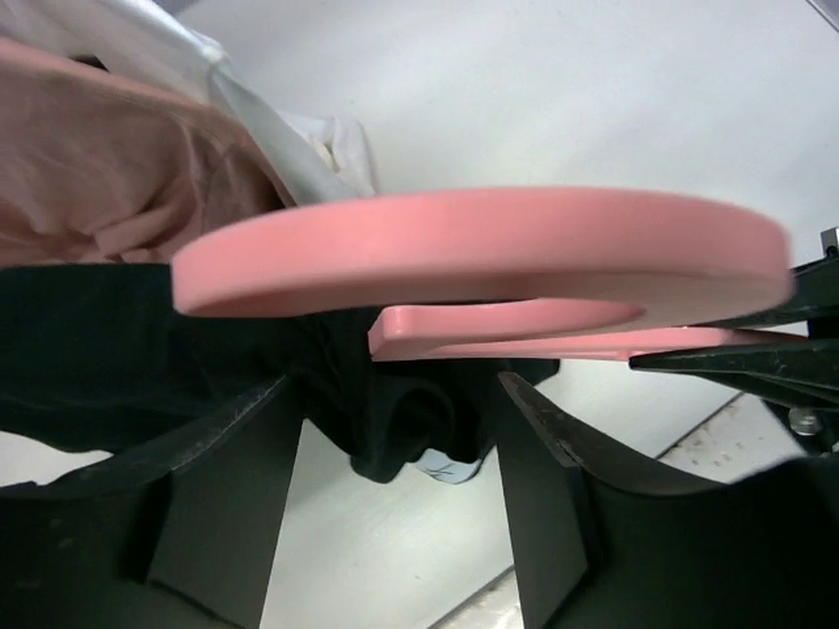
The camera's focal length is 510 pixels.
With the gripper as reference, the white garment located at [121, 36] sits to the left.
With the gripper as reference, the dusty-pink garment located at [121, 169] sits to the left.
Counting only the direction the gripper points, the dusty-pink garment located at [121, 169] is ahead of the jaw tips by 222 mm.
